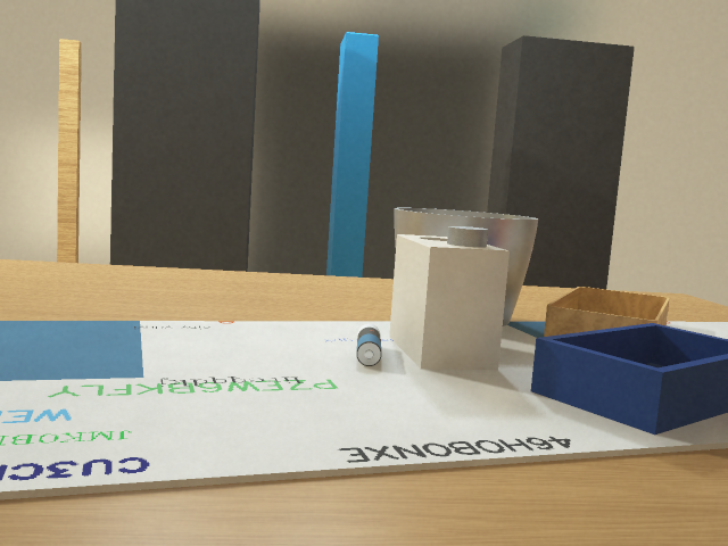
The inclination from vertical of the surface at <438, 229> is 5 degrees.
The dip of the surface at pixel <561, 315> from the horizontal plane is 90 degrees.
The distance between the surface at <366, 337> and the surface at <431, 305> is 4 cm.
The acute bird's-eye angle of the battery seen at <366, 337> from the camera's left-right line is 90 degrees.
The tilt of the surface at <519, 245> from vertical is 7 degrees.
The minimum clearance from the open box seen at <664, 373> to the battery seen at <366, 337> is 8 cm.
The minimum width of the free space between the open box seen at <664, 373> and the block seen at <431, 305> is 4 cm.
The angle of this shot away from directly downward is 82 degrees.
